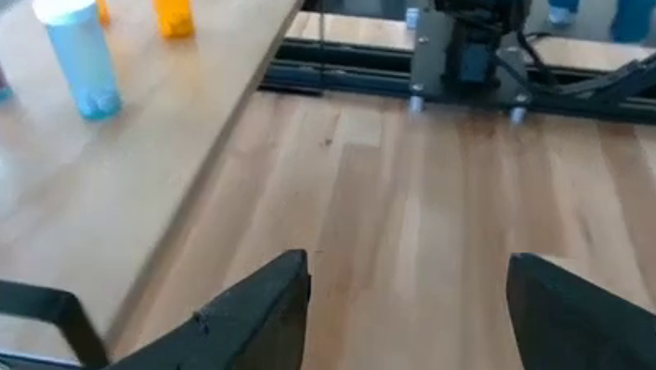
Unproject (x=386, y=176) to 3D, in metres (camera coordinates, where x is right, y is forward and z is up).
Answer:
(0.054, 0.475, 0.007)

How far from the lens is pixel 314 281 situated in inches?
15.35

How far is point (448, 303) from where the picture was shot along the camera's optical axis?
0.372 m

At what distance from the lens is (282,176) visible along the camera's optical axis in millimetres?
476

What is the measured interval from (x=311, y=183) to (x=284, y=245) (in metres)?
0.075

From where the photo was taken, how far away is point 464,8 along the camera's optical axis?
49.9 cm

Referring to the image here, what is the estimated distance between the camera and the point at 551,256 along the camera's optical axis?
40.3 cm

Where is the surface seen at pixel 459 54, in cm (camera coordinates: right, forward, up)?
(13.6, 53.1, 13.3)

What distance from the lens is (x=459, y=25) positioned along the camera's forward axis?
519 millimetres

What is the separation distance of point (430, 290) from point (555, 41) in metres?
0.436

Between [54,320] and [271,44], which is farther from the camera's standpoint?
[271,44]

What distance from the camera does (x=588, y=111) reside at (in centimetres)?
53.6

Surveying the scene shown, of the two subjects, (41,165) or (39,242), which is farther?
(41,165)

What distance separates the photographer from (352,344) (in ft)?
1.147

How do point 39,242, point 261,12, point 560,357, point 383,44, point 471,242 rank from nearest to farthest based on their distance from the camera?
point 560,357, point 39,242, point 261,12, point 471,242, point 383,44

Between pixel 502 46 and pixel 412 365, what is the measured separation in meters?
0.347

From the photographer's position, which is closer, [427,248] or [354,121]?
[427,248]

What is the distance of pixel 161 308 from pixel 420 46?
1.311 ft

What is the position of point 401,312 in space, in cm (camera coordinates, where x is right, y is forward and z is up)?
(5.2, 36.9, -8.9)

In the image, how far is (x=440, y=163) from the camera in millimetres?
488

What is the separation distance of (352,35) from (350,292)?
391 mm

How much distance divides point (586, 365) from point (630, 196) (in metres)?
0.448

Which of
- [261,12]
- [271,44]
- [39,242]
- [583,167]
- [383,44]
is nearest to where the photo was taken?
[39,242]
